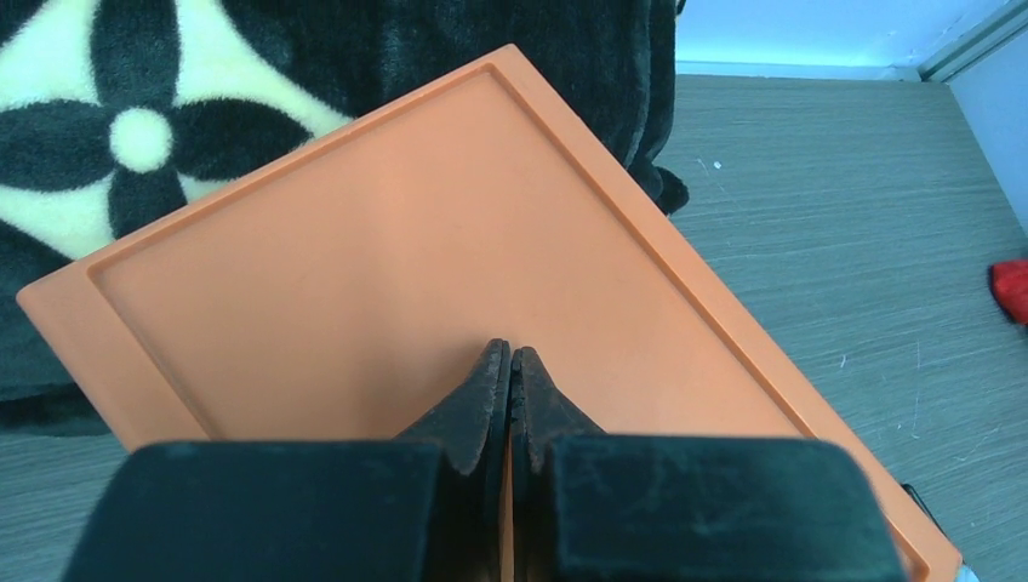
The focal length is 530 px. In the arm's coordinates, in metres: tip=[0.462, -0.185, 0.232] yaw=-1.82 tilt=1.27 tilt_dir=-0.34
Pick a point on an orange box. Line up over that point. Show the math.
Orange box: pixel (290, 314)
Spot straight below the gripper: (505, 357)
Gap right in the picture ≈ -0.060 m
Gap up in the picture ≈ 0.008 m
Picture right, in the arm's axes = (cos(yaw), sin(yaw)) = (cos(-1.82), sin(-1.82)) = (-0.247, -0.969)
Picture up, in the arm's axes = (-sin(yaw), cos(yaw)) = (0.969, -0.247)
Move = gap right × picture right + gap up × picture up = -0.060 × (-0.247, -0.969) + 0.008 × (0.969, -0.247) = (0.023, 0.056) m
New position = tip + move = (0.462, -0.185) + (0.023, 0.056) = (0.485, -0.129) m
Distance to move = √(0.023² + 0.056²) = 0.061 m
Already lined up (within 0.02 m)? 0.061 ≥ 0.02, so no
